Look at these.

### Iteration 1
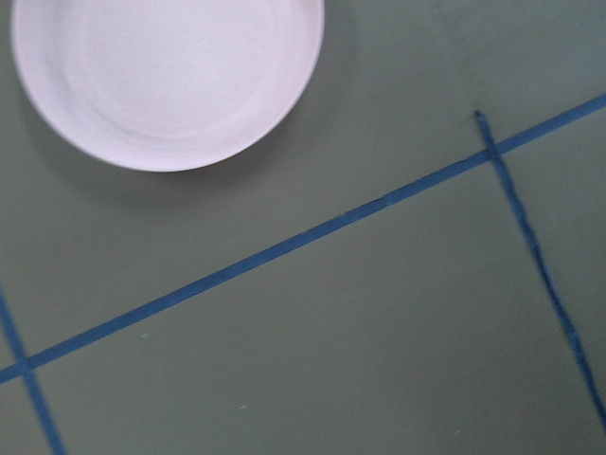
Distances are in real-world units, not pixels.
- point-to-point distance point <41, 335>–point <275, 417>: 20 cm

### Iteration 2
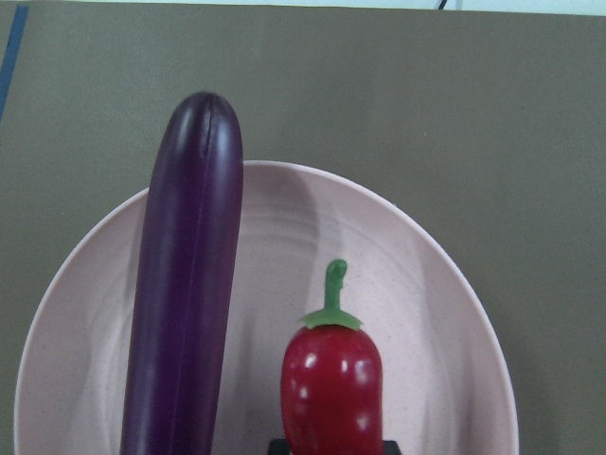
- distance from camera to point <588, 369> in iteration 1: 37 cm
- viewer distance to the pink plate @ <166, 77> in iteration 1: 36 cm
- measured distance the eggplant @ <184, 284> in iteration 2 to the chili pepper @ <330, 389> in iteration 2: 7 cm
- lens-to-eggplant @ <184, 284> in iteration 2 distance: 17 cm
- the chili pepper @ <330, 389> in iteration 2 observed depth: 15 cm
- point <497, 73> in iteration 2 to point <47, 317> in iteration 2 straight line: 26 cm
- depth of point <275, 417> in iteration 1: 36 cm
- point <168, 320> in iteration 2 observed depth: 17 cm
